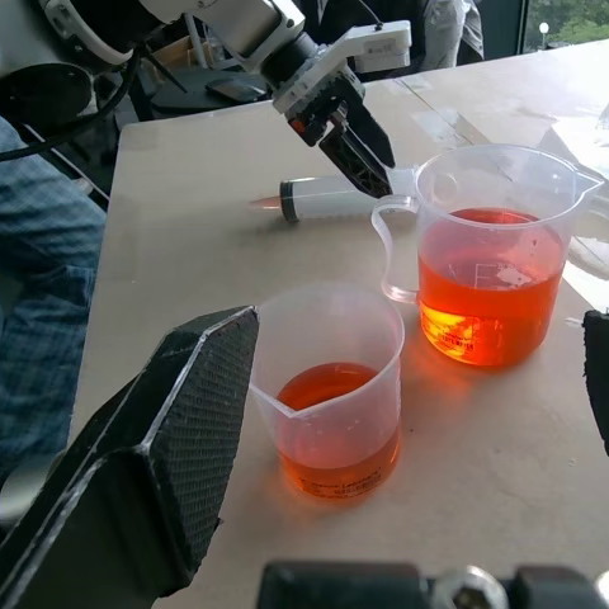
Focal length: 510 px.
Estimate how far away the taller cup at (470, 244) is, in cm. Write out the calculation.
Actual span ≈ 13.0 cm
Endpoints: (433, 344), (507, 145)
Apparent span = √((507 - 433)² + (344 - 145)²) = 212 px
Distance from the camera = focal length · actual span / apparent span = 510 · 13.0 / 212 = 31.3 cm
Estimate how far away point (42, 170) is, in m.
0.800
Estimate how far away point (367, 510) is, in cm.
24.7
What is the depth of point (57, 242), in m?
0.832
